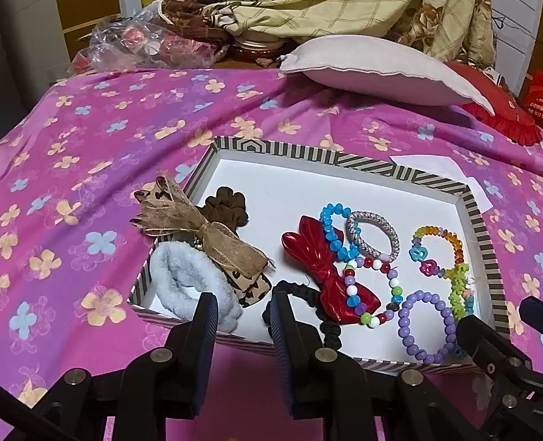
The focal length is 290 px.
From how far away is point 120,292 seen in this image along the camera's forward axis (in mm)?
232

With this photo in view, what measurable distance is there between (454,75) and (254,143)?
43.1cm

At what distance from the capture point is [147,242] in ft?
0.873

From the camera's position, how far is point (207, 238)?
22.7cm

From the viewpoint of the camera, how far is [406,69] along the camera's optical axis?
1.318ft

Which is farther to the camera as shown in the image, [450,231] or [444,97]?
[444,97]

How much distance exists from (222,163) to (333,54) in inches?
10.64

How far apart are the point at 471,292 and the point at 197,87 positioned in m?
0.559

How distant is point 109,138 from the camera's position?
1.329 feet

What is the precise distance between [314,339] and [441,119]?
572mm

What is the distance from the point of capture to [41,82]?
1047 mm

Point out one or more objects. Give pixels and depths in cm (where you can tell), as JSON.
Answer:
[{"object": "pink flowered sheet", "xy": [68, 175], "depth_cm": 34.2}, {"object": "black hair tie", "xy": [296, 292]}]

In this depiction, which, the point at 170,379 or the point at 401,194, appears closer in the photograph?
the point at 170,379

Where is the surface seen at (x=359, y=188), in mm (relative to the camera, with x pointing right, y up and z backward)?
(108, 39, -337)

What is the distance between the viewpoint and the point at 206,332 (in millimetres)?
89

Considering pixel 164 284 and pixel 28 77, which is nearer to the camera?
pixel 164 284

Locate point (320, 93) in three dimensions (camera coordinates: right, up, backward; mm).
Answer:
(97, 238, -498)

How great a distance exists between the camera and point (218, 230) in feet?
0.768
